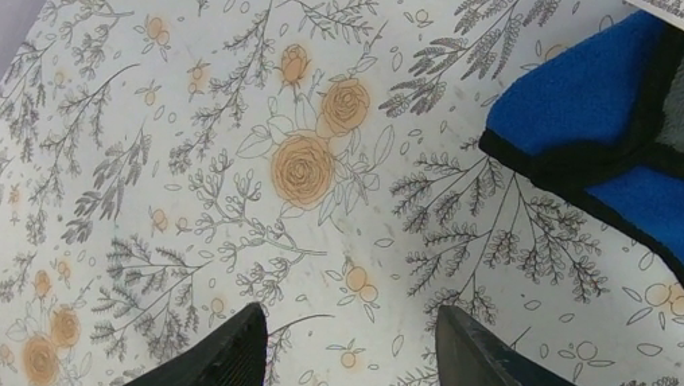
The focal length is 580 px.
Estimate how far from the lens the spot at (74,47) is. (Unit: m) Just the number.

0.402

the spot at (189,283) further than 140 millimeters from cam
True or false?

True

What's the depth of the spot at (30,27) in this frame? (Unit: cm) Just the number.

42.9

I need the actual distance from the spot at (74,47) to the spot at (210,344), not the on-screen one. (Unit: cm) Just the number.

35.3

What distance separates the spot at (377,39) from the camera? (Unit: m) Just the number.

0.292

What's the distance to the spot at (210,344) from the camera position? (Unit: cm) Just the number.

11.0

